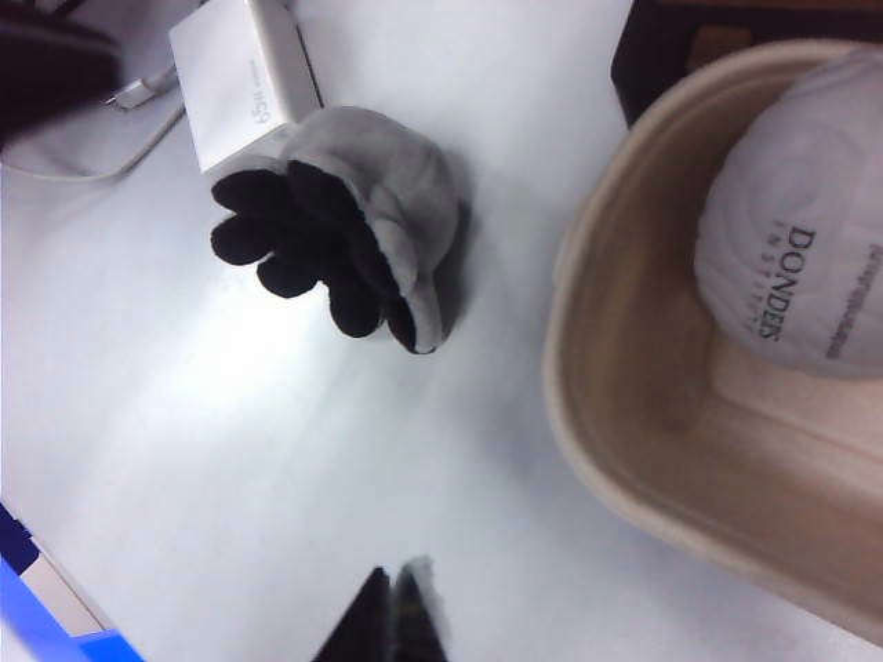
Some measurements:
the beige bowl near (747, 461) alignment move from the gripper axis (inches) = right: 3.5, down: 1.6
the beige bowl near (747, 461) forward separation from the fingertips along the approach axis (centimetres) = 6.9
